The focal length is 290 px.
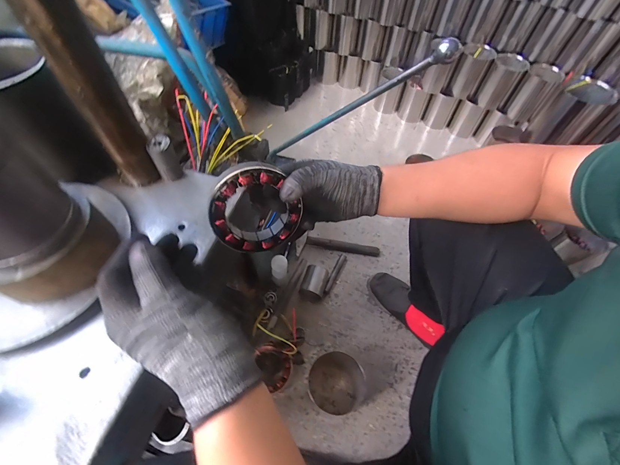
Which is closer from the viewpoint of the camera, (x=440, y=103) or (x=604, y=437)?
(x=604, y=437)

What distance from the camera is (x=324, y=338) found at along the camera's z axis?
812 millimetres

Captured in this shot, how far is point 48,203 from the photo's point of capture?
1.106ft

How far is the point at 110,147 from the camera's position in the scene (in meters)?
0.461

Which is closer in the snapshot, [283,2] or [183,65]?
[183,65]

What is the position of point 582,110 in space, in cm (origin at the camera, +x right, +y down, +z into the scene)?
(63.2, -28.2, 67.8)

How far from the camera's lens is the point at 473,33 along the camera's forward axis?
1269 millimetres

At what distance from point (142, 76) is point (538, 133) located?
1018mm

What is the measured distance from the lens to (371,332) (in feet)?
2.700

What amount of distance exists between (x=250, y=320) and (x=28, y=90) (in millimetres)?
634

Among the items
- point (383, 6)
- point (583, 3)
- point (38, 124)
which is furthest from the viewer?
point (383, 6)

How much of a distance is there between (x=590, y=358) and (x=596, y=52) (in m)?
1.332

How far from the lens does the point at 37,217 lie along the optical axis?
0.328 meters

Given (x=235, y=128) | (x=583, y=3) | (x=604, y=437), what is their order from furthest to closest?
(x=583, y=3) > (x=235, y=128) > (x=604, y=437)

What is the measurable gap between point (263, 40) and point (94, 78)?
1046 millimetres

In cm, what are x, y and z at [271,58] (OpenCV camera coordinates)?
(-16.8, -76.2, 127.9)

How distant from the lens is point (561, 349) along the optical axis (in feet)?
0.813

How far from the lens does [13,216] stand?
30.7cm

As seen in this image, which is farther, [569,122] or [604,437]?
[569,122]

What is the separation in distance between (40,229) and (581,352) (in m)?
0.540

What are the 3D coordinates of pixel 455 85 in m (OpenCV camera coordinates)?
(0.595, -0.598, 1.195)

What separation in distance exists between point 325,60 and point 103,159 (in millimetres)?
1267

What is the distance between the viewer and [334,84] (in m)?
1.553
